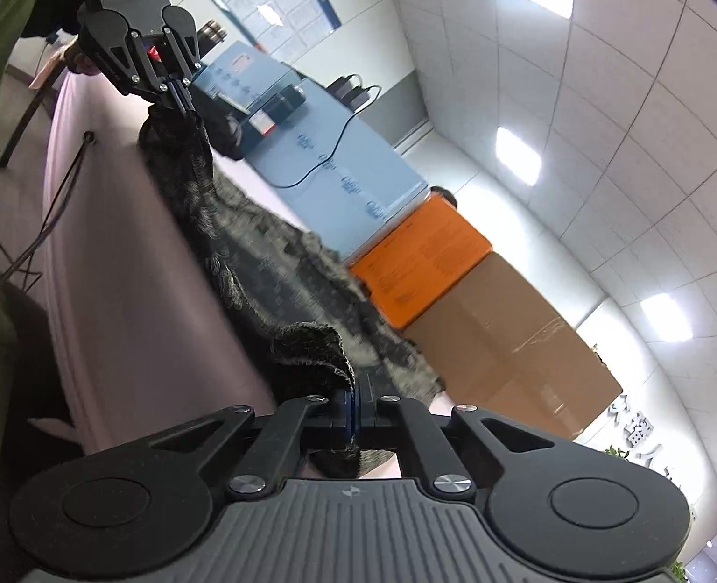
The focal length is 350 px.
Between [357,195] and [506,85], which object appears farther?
[506,85]

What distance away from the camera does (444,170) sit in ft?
14.733

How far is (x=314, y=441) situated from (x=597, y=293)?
4.721m

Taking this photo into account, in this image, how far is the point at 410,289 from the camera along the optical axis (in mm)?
778

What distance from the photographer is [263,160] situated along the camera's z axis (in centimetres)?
84.7

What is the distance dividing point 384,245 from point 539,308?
0.390 m

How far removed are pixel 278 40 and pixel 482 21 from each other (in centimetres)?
163.4

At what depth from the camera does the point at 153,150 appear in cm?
25.0

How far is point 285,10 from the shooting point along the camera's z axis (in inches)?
81.63

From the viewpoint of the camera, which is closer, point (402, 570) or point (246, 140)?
point (402, 570)

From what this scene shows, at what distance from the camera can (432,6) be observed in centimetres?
219.2

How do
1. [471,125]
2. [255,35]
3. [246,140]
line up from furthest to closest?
[471,125], [255,35], [246,140]

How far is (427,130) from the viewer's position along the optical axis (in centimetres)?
448.0

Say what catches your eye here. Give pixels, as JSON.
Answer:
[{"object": "garment", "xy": [247, 249]}, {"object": "black cable", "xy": [67, 195]}]

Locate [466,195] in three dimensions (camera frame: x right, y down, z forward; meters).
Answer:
(1.441, -1.289, 4.380)

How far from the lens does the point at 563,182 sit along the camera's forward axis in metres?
2.797

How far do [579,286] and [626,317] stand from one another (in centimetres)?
76.9

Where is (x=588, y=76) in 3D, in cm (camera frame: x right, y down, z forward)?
(150.2, -141.0, 157.0)
